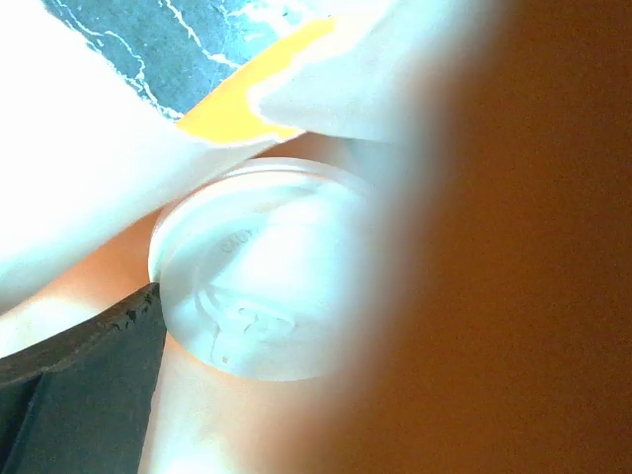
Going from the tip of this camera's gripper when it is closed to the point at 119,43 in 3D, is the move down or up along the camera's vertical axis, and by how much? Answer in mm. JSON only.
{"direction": "up", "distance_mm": 132}

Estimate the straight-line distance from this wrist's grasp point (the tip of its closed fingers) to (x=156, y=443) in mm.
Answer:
91

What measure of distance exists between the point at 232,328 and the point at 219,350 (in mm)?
10

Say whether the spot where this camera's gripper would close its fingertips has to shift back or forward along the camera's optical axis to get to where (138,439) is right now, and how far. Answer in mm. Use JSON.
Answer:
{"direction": "back", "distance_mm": 42}

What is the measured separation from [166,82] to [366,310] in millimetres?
191

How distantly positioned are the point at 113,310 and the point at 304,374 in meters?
0.08

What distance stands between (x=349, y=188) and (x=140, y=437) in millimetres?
88

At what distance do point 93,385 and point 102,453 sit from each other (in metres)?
0.02

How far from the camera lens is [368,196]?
0.12 m

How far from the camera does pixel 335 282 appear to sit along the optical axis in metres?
0.14

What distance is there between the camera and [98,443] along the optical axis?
0.08 metres

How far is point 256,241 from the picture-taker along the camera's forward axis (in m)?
0.13

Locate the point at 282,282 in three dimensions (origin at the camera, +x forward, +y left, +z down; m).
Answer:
(0.138, 0.011, 0.015)

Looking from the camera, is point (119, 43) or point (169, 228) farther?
point (119, 43)

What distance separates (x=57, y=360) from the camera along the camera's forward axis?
0.07 meters

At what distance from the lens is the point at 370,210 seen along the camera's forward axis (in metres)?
0.13

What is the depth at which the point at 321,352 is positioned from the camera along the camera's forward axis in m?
0.15

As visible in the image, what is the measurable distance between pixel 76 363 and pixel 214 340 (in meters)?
0.07

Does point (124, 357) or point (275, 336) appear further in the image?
point (275, 336)

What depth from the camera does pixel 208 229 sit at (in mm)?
124

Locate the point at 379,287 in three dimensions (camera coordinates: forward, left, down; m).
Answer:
(0.135, -0.020, 0.016)

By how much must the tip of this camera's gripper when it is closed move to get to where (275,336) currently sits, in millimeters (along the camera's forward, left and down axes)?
(1, 1, 16)

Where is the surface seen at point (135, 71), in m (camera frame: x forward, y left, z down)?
(0.247, 0.108, -0.099)

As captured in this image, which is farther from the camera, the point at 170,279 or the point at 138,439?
the point at 170,279

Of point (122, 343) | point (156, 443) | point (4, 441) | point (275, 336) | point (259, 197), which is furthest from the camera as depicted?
point (156, 443)

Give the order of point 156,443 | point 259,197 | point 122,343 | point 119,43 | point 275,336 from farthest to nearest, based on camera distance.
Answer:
point 119,43, point 156,443, point 275,336, point 259,197, point 122,343

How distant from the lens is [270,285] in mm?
139
